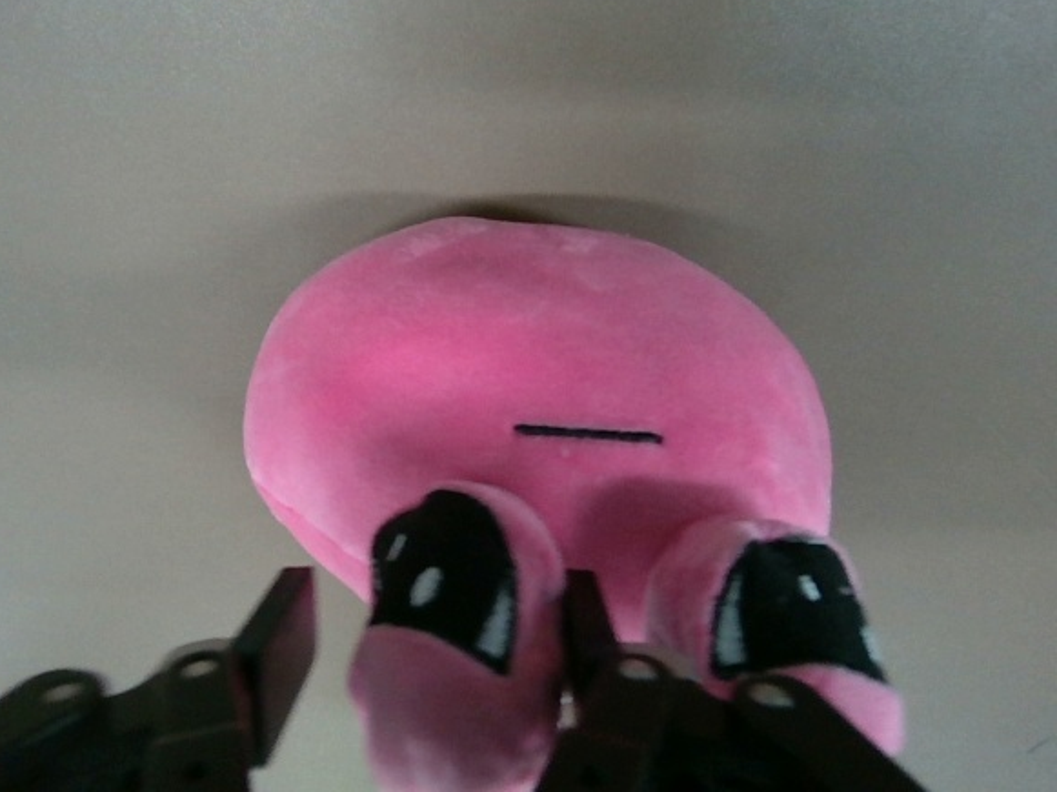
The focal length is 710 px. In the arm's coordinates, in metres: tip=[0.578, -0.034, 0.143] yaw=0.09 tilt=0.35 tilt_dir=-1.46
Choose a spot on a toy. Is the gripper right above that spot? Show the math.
Toy: at (528, 375)
Going straight down, the gripper lands at: (452, 357)
Error right in the image ≈ 0.023 m
Error up in the image ≈ 0.047 m, ignoring height (the point only appears below the landing spot because of the viewpoint)
Image right, in the arm's axes = (cos(yaw), sin(yaw)) = (cos(0.09), sin(0.09)) = (0.996, 0.090)
Image up, in the arm's axes = (-sin(yaw), cos(yaw)) = (-0.090, 0.996)
Move = error right · image right + error up · image up = 0.023 · (0.996, 0.090) + 0.047 · (-0.090, 0.996) = (0.019, 0.049) m
New position = tip + move = (0.578, -0.034) + (0.019, 0.049) = (0.597, 0.015) m
Distance to move = √(0.019² + 0.049²) = 0.053 m
Lined up (within 0.02 m)? 0.053 ≥ 0.02, so no
